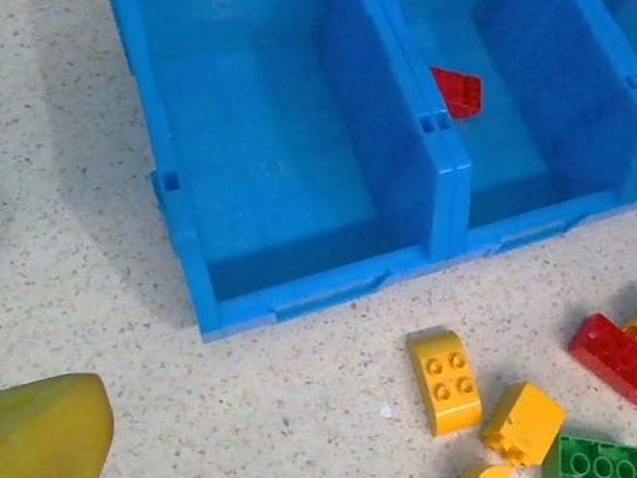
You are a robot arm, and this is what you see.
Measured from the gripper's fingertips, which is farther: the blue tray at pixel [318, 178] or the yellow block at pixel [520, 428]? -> The blue tray.
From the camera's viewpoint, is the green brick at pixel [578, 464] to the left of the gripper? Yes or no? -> No.
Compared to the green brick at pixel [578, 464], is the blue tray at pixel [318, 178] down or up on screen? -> Up.
